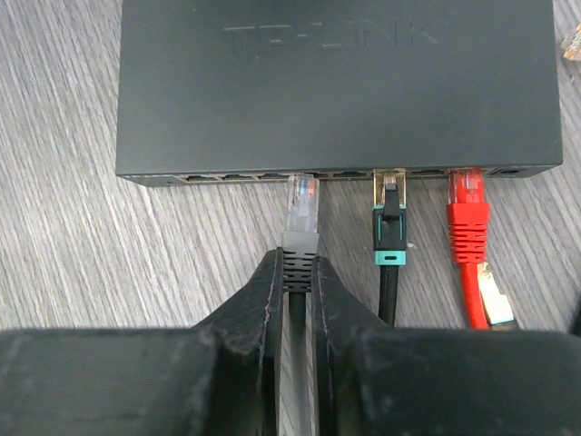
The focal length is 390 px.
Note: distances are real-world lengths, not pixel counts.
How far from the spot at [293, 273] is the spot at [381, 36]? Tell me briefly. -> Estimated: 89 mm.
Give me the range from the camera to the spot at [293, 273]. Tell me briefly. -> Maybe 137 mm.
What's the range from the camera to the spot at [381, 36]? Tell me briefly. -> Looks like 137 mm.
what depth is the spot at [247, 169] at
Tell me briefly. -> Close to 139 mm.
